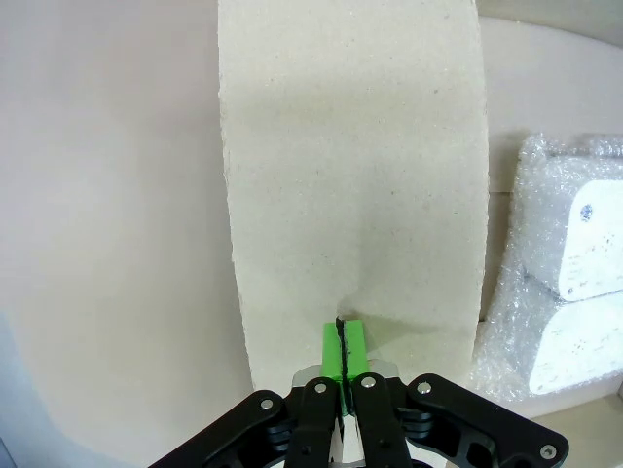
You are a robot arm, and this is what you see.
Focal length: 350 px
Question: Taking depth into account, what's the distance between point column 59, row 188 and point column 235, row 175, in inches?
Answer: About 9.0 inches, straight-line.

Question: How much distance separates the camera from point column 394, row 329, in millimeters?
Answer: Somewhere near 148 millimeters.

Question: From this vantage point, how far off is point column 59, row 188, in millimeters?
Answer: 259 millimeters or so.

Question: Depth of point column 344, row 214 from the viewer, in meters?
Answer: It's about 0.139 meters away.

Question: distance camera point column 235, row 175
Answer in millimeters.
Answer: 140 millimeters, roughly.

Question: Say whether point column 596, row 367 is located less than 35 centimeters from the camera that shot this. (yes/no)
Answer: yes

